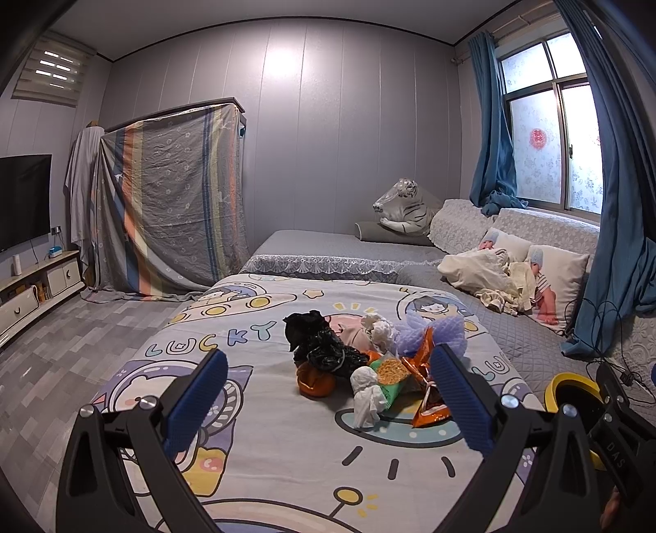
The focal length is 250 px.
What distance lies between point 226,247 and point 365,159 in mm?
1518

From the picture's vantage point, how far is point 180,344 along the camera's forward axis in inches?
15.49

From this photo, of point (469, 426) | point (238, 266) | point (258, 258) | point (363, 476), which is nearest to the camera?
point (469, 426)

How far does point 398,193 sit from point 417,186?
21.3 cm

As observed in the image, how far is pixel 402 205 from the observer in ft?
7.13

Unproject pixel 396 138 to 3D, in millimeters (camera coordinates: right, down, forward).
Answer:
(673, -1394, 2170)

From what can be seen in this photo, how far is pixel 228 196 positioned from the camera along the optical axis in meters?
1.77

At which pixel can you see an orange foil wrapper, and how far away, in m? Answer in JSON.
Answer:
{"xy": [426, 393], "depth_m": 0.292}

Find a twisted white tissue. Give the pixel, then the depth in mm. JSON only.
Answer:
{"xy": [366, 395], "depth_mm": 277}

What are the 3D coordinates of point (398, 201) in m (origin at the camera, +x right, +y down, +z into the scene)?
(0.626, -0.694, 2.133)

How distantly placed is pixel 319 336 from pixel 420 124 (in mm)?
2634

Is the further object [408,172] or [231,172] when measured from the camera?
[408,172]

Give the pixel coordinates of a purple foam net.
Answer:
[438,332]

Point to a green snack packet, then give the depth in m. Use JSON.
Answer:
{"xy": [390, 375], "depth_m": 0.317}

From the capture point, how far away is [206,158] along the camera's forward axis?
1633mm

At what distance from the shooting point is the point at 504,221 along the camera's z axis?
53.98 inches

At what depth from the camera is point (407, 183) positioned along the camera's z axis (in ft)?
6.67

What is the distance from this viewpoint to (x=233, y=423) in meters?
0.25

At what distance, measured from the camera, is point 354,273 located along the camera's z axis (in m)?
1.53

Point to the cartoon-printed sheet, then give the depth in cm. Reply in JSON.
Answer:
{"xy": [286, 451], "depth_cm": 22.5}

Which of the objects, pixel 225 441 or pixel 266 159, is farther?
pixel 266 159

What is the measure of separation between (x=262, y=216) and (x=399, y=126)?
1.66m

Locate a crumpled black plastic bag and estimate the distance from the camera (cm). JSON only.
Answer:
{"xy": [320, 344], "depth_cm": 32.4}
